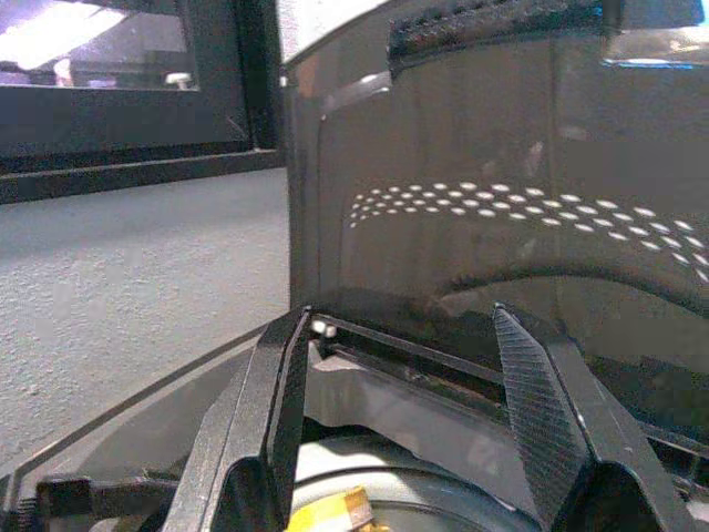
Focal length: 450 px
So how far away from us is the spot at x=547, y=89 in this picture?
[1] 0.521 m [2] 0.275 m [3] 0.146 m [4] 0.077 m
[2]
Which of these is closer to the viewer: the spot at x=480, y=192 or the spot at x=376, y=347?
[1] the spot at x=480, y=192 [2] the spot at x=376, y=347
[1]
depth from camera for the spot at x=341, y=441
[1] 1.160 m [2] 0.455 m [3] 0.726 m [4] 1.853 m
[2]
Work out how far the spot at x=393, y=44 is from the camera's viewpoint.
[1] 0.508 m [2] 1.124 m [3] 0.755 m [4] 0.341 m
[4]
camera to the spot at x=260, y=477 distance pls
[1] 0.032 m [2] 0.069 m
[2]
What's the straight distance from the spot at x=480, y=192 over to the spot at x=393, y=44?
[1] 0.131 m [2] 0.478 m [3] 0.250 m
[1]
Let me know the depth of the spot at x=432, y=207.
[1] 0.355 m [2] 0.185 m
[1]
